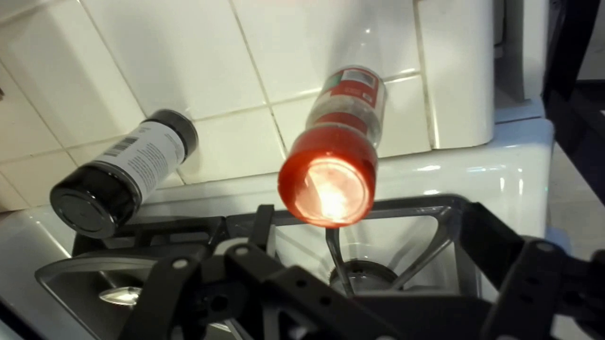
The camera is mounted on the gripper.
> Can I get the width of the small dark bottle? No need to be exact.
About 4cm
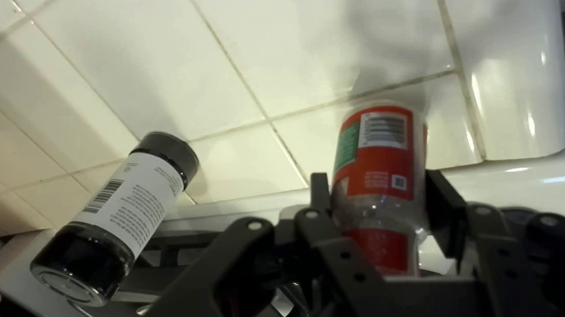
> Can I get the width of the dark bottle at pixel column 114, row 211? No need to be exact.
About 4cm
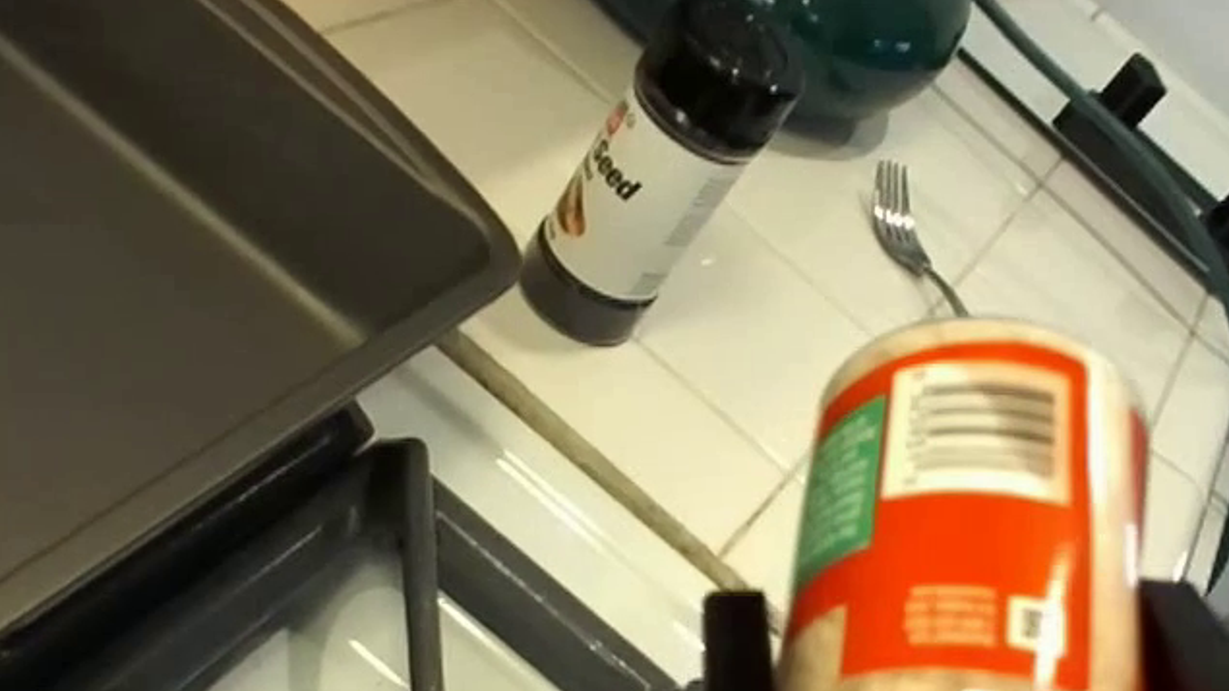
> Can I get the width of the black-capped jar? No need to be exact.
About 4cm
